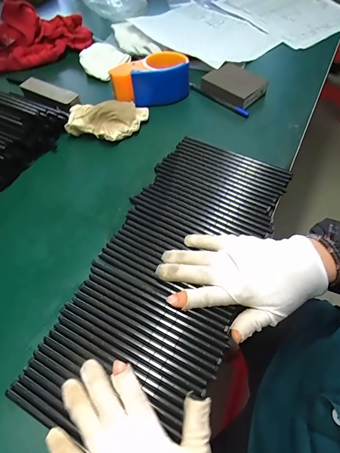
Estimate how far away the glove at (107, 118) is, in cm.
45.2
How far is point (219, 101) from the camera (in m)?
0.483
